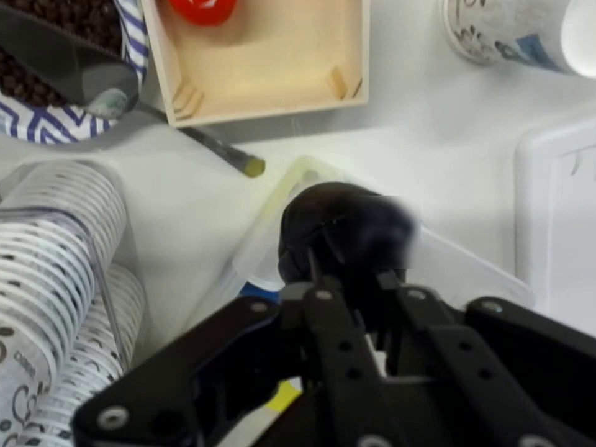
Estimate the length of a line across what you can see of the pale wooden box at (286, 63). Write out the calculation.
Real span ≈ 13.3 cm
Edges: (154, 63), (368, 63)
Span in the image = 368 - 154 = 214 px
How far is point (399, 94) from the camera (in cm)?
35.6
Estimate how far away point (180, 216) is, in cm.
41.1
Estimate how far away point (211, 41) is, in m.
0.327
